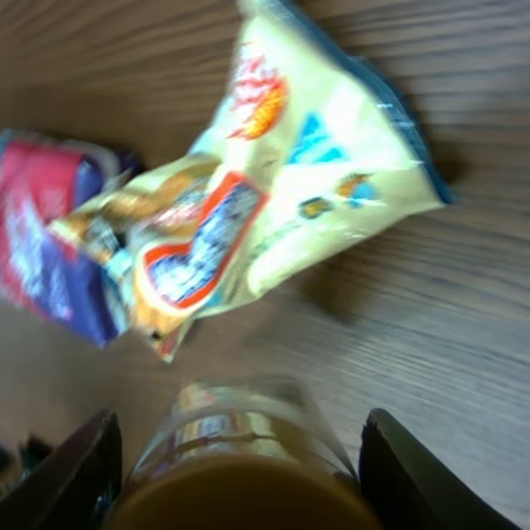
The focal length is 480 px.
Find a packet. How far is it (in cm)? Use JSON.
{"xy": [305, 171], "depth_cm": 23.5}
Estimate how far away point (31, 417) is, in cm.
56.1
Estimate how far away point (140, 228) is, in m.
0.27
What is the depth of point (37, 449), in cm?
57.8
